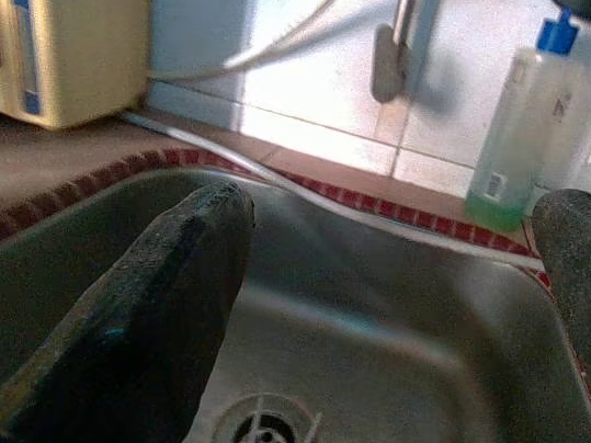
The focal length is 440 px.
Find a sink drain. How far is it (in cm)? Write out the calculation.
Pixel: (264, 418)
Edge pixels: (220, 418), (320, 418)
Apparent size = 320 − 220 = 100 px
Real size ≈ 8.6 cm
Distance from the camera = focal length × real size ÷ apparent size = 440 × 8.6 ÷ 100 = 37.8 cm
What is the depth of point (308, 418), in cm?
38.5
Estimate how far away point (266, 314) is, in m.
0.470
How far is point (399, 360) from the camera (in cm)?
45.1
